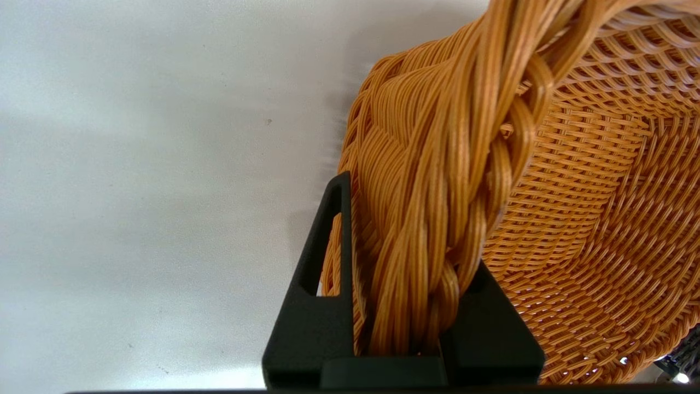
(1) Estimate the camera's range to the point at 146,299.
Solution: 6.0 in, roughly.
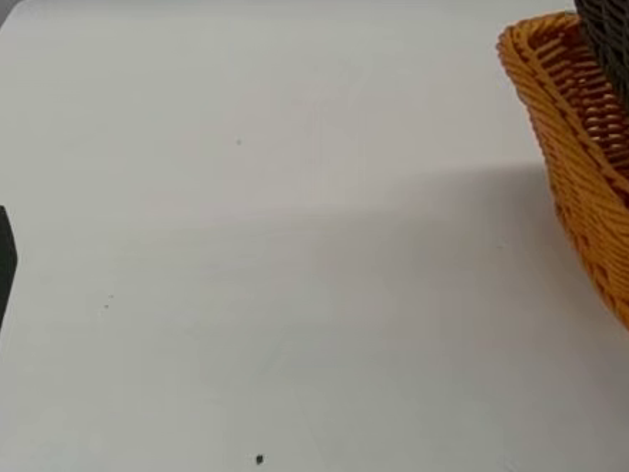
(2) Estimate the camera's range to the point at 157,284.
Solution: 17.5 in, roughly.
